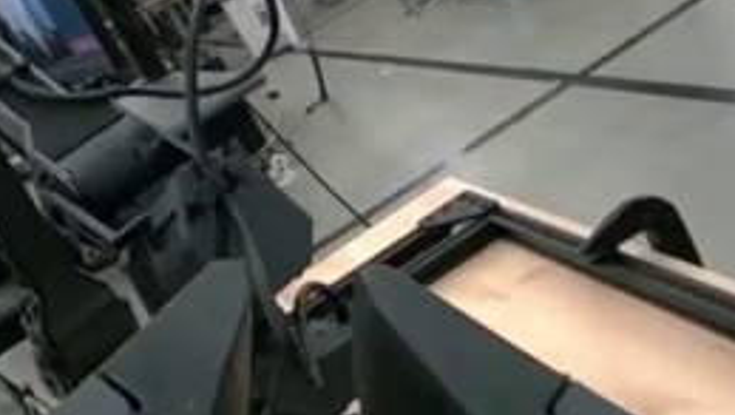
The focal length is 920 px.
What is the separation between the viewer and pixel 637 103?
3.142 m

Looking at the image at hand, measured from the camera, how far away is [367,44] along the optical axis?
5.420m

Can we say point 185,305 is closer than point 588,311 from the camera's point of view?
Yes

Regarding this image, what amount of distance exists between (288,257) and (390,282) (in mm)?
351

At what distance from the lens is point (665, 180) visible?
8.718 ft

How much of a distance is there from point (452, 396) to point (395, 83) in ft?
14.798

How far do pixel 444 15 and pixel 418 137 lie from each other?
1.607 metres

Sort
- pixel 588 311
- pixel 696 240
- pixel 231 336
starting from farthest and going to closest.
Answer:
pixel 696 240, pixel 588 311, pixel 231 336

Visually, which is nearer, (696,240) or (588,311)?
(588,311)

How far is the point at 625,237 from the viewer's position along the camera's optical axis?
72.7cm

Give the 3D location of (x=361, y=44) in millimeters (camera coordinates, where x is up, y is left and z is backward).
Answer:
(965, 48, -5452)

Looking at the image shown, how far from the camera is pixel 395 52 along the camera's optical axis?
198.53 inches

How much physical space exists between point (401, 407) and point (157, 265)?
40.2cm

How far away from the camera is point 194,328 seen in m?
0.085

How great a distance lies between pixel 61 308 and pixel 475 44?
399.8 centimetres

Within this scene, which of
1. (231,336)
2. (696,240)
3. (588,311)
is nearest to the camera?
(231,336)

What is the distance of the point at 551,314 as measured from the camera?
726 mm

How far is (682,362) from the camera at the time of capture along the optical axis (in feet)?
2.033

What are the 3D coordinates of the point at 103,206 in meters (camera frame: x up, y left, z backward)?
(0.000, 0.146, -0.493)

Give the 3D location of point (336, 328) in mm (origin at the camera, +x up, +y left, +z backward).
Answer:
(-61, 18, -481)

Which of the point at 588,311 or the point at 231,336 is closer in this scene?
the point at 231,336

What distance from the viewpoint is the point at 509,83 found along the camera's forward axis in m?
3.825

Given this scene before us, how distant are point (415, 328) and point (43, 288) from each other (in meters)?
0.667
